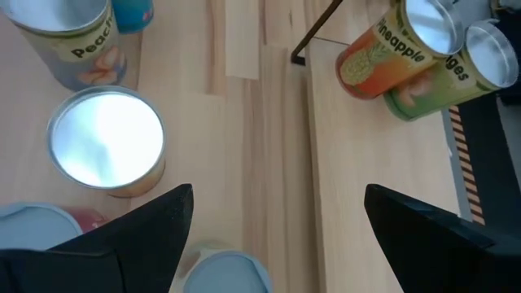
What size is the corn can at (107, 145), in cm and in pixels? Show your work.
Real size ≈ 6.7 cm
Edges: (107, 86), (107, 190)
Size in pixels = 190 - 86 = 104 px
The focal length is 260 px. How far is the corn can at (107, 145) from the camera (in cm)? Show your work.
Distance = focal length · real size / size in pixels = 260 · 6.7 / 104 = 16.8 cm
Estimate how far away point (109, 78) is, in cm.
24.3
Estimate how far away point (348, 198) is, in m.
0.274
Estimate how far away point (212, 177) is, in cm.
27.4
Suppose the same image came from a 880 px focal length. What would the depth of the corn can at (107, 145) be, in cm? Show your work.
Distance = focal length · real size / size in pixels = 880 · 6.7 / 104 = 56.7 cm
